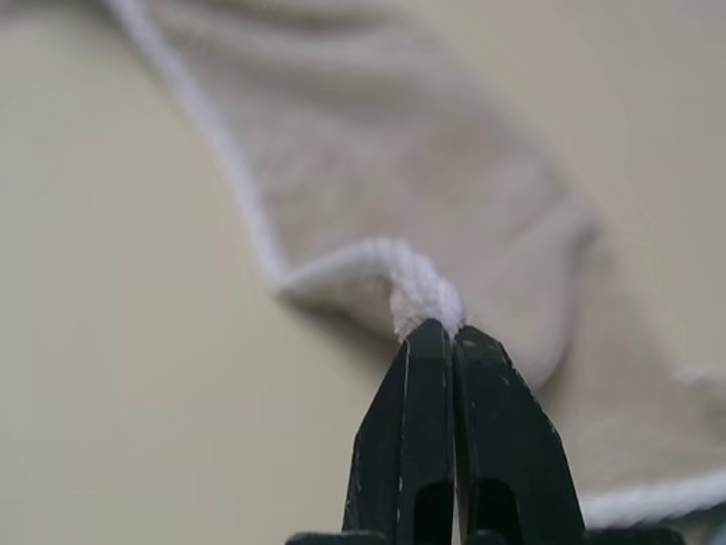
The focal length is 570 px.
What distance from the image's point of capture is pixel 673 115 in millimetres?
395

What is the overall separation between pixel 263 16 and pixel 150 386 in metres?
0.208

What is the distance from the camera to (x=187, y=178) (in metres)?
0.284

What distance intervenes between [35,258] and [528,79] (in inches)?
12.89

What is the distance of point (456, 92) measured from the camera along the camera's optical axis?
30.6 cm

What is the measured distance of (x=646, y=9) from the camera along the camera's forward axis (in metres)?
0.498

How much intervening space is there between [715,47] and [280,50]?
39.3 cm

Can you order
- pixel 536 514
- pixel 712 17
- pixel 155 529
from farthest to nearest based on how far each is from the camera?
pixel 712 17 → pixel 155 529 → pixel 536 514

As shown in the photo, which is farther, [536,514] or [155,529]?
[155,529]

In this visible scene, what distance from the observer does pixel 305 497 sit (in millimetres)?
197

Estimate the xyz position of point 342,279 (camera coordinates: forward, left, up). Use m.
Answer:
(0.204, 0.007, -0.003)

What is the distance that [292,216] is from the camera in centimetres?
24.0

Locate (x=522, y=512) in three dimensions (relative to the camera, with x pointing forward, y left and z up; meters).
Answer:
(0.071, -0.021, -0.032)

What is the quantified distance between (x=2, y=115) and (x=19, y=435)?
0.189 m

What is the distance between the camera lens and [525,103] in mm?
377

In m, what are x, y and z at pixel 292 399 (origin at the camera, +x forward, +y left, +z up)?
(0.221, 0.028, -0.051)

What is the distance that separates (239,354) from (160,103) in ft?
0.538

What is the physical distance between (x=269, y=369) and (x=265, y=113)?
4.89 inches

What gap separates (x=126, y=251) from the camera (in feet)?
0.843

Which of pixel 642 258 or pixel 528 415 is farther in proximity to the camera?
pixel 642 258

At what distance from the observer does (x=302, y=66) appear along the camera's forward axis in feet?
0.955

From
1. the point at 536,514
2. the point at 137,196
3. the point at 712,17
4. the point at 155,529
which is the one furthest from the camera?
the point at 712,17

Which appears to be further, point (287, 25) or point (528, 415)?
point (287, 25)
